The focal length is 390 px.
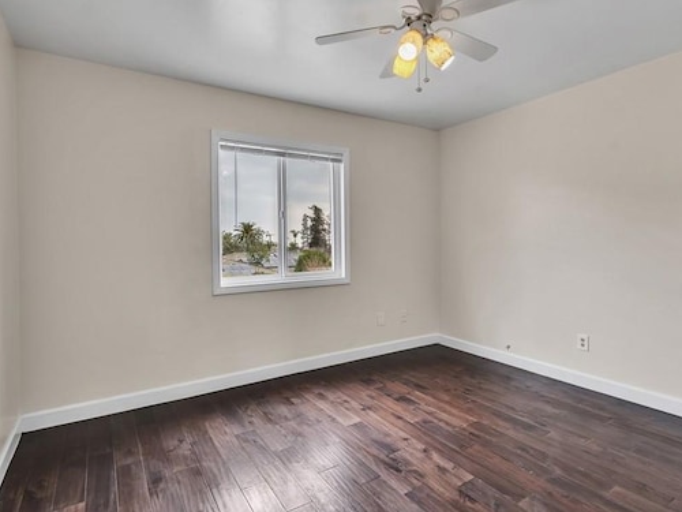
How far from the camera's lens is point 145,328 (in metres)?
2.77

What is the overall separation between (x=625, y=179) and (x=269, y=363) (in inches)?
121

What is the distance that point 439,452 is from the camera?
2.18m

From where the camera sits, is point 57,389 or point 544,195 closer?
point 57,389

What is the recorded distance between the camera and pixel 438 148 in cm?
431

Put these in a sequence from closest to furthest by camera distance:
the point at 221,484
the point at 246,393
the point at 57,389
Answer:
1. the point at 221,484
2. the point at 57,389
3. the point at 246,393

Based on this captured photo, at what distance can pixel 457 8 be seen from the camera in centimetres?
169

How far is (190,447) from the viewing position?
7.39ft

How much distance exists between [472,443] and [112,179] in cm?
284

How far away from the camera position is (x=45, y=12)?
78.7 inches

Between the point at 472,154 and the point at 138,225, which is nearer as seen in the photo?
the point at 138,225

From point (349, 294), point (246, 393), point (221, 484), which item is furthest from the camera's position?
point (349, 294)

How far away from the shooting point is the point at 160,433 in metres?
2.41

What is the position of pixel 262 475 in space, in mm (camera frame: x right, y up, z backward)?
(-396, -1106, -1985)

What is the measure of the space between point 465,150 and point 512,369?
2178mm

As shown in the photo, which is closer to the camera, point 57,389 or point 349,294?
point 57,389

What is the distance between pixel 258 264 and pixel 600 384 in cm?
286

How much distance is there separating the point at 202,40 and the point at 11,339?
2042 mm

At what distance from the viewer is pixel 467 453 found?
2161 millimetres

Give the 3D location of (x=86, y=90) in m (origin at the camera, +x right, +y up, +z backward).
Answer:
(-1.68, 1.09, -2.54)

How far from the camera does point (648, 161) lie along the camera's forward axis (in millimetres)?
2662

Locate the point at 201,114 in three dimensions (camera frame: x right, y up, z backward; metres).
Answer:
(-1.07, 1.09, -2.94)

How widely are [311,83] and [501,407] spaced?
2.74 metres
